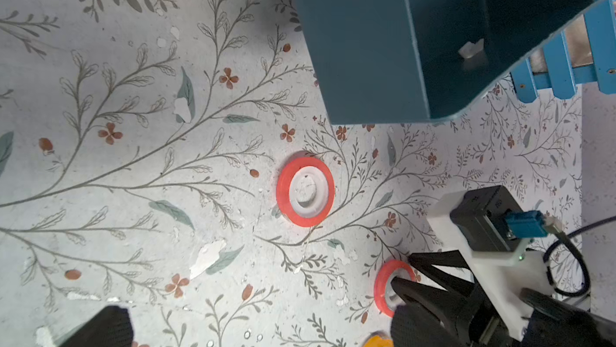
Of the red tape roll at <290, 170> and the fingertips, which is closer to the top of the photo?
The red tape roll at <290, 170> is nearer the top of the photo than the fingertips.

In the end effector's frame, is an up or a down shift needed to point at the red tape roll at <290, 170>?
For pointing at the red tape roll at <290, 170>, the required vertical shift in the tool frame is down.

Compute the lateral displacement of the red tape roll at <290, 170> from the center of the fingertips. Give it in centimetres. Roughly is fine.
2 centimetres to the right to line up with the red tape roll at <290, 170>.

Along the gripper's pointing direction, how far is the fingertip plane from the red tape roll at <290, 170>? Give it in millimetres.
Roughly 146 millimetres ahead of the tips.

